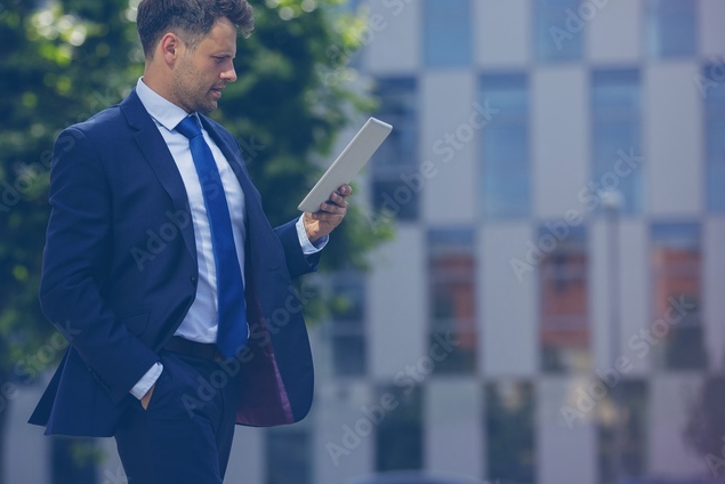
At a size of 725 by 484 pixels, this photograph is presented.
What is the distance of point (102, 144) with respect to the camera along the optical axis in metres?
3.74

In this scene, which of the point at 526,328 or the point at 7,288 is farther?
the point at 526,328

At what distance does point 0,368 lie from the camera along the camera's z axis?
650 inches

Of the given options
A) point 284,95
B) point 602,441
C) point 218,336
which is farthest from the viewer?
point 602,441

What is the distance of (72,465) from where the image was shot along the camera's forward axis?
3632 centimetres

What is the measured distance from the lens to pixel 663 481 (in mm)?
29055

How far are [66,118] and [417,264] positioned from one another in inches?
835

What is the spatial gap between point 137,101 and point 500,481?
32478 mm

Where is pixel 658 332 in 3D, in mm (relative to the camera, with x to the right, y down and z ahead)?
(6665, 2043, 35290)

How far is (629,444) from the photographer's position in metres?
35.2

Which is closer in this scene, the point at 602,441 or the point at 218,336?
the point at 218,336

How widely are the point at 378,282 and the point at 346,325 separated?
1253 mm

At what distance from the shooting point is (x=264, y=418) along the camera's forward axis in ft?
12.6

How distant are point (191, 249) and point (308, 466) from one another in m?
33.1

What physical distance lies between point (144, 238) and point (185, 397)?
40 cm

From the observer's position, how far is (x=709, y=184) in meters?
35.3

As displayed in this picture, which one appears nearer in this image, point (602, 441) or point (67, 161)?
point (67, 161)

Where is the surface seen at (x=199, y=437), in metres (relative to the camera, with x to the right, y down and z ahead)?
(-0.38, 0.46, 3.62)

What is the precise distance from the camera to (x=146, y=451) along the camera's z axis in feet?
11.9

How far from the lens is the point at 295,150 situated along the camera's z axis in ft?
50.6

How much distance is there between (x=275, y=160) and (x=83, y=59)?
2.51 m

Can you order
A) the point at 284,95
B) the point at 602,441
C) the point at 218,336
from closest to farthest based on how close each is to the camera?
the point at 218,336 → the point at 284,95 → the point at 602,441

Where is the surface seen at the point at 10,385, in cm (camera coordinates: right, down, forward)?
(-413, 169, 1811)
